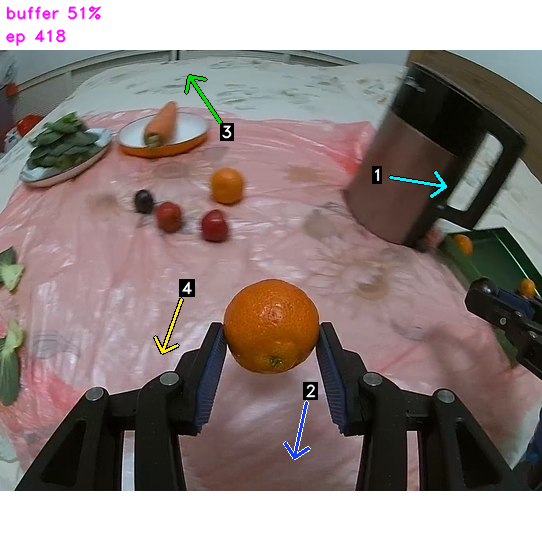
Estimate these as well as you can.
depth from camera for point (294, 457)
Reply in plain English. Roughly 14.4 centimetres from the viewpoint.
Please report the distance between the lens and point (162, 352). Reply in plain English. I'd say 18.4 centimetres.
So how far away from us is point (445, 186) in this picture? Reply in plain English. That's 25.6 centimetres.
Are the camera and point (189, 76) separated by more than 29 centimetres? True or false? true
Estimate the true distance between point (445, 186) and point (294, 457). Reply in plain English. Around 32.8 centimetres, point to point.
